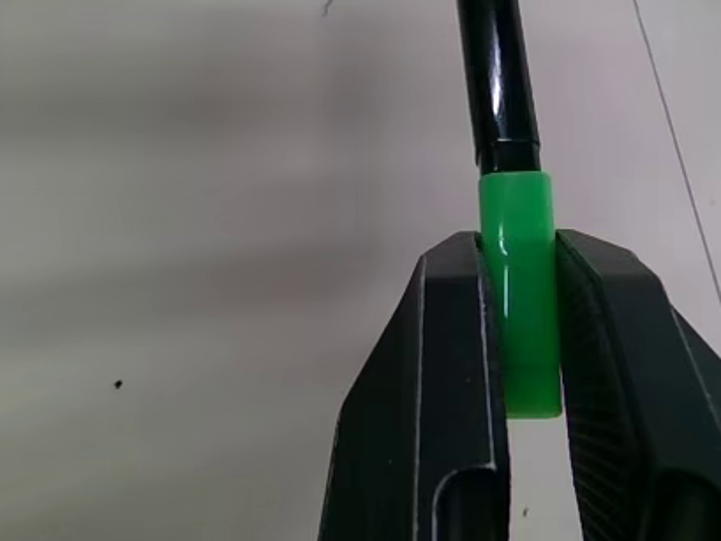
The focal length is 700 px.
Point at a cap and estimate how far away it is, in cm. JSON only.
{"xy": [520, 284], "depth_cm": 9.4}
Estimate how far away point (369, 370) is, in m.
0.070
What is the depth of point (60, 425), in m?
0.144
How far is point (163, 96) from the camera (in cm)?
17.8
